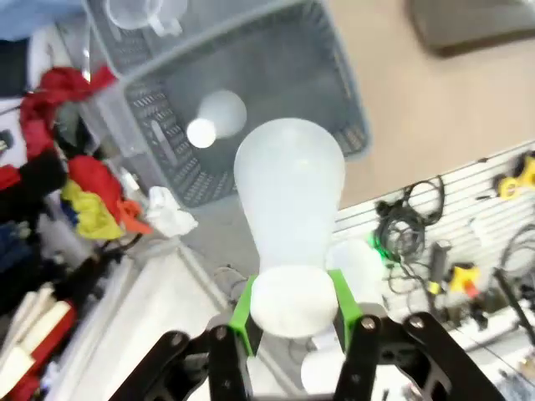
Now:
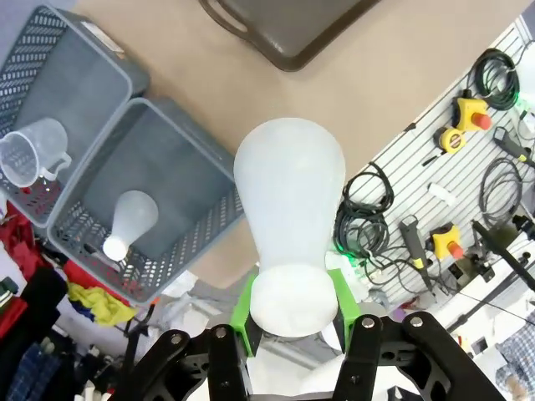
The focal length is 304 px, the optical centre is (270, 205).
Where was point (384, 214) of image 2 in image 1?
[426, 228]
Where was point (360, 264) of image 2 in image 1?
[387, 266]
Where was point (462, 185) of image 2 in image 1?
[497, 233]
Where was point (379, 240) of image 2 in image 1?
[412, 250]
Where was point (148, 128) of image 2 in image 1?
[279, 38]
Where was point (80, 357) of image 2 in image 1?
[43, 258]
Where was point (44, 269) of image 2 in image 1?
[50, 155]
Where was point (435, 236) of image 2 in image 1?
[456, 268]
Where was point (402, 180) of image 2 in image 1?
[454, 204]
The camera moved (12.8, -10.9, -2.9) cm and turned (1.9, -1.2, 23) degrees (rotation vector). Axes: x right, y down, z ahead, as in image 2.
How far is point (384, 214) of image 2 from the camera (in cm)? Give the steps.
Match in image 1: (426, 228)
Lens distortion: too large to triangulate
Depth by eye ≈ 76.4 cm
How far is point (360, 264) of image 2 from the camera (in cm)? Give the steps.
Match in image 1: (387, 266)
Lens distortion: too large to triangulate
Depth by eye ≈ 75.6 cm
